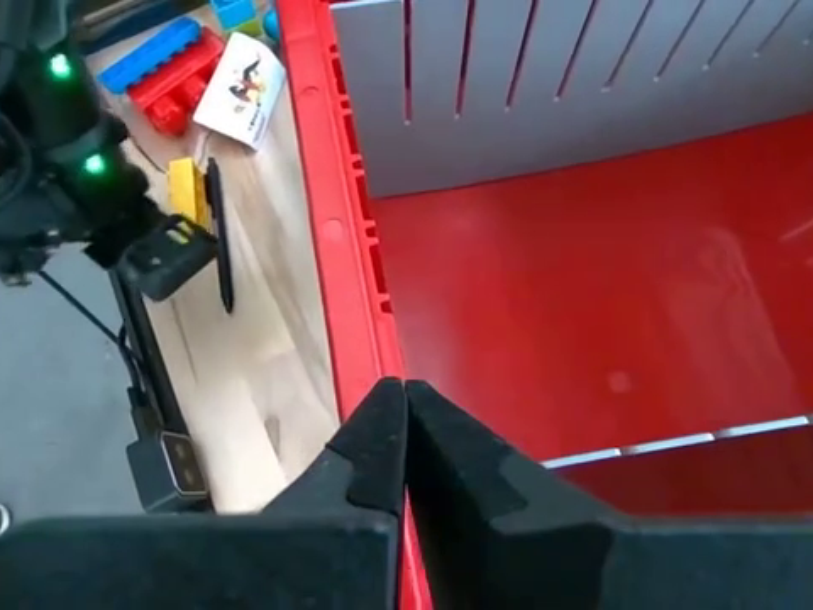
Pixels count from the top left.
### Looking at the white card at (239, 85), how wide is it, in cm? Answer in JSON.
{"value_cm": 5.3}

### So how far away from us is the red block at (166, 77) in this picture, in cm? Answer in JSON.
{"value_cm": 44.5}

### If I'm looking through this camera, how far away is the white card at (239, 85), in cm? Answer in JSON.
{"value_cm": 44.2}

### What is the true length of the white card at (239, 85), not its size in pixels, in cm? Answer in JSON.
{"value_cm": 7.8}

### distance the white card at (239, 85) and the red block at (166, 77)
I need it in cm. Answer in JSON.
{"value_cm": 6.1}

